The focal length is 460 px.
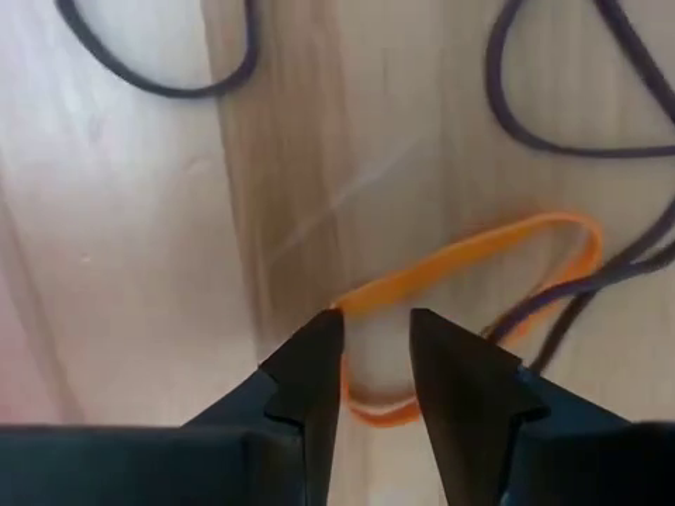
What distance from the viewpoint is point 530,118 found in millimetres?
100

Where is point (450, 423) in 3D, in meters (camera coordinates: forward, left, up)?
(0.080, -0.020, -0.030)

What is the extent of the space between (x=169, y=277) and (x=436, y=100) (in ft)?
0.221

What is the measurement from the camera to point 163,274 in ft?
0.314

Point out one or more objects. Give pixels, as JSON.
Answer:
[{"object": "wood among dark bands", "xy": [664, 155]}, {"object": "orange band", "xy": [495, 246]}]

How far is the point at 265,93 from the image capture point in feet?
0.289

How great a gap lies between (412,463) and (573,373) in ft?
0.167

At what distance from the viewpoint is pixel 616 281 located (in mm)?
117

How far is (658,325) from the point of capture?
127mm

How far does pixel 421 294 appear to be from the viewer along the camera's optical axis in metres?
0.108

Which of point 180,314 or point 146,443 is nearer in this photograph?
point 146,443

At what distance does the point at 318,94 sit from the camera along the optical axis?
0.090 metres

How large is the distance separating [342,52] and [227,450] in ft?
0.253

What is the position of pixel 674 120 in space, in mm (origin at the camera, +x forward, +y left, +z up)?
(107, -79, 31)

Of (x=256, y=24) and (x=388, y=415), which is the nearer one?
(x=256, y=24)

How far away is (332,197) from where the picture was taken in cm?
9.7

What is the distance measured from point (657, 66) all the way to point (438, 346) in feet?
0.266

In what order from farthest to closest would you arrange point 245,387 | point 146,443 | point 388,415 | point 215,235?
point 388,415 > point 215,235 > point 245,387 > point 146,443
